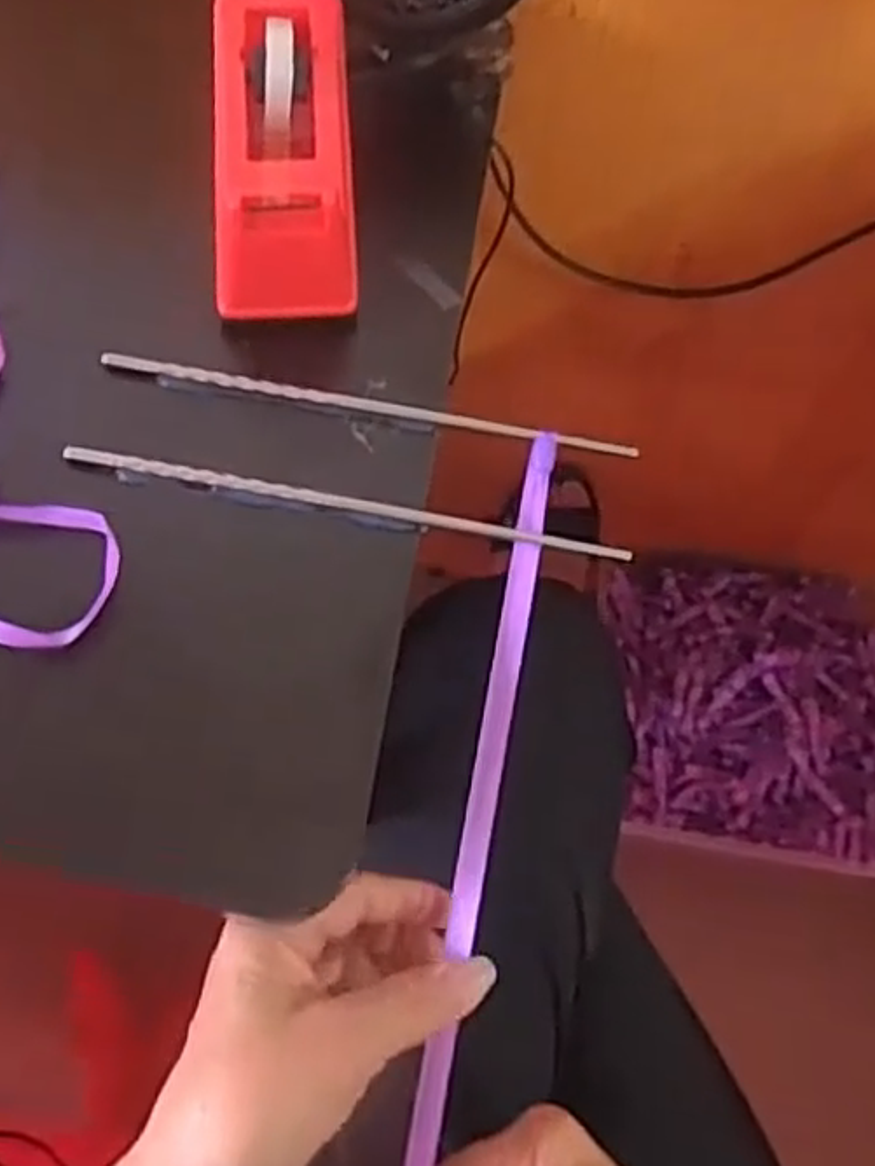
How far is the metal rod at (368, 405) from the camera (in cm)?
43.9
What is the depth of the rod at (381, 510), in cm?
41.3
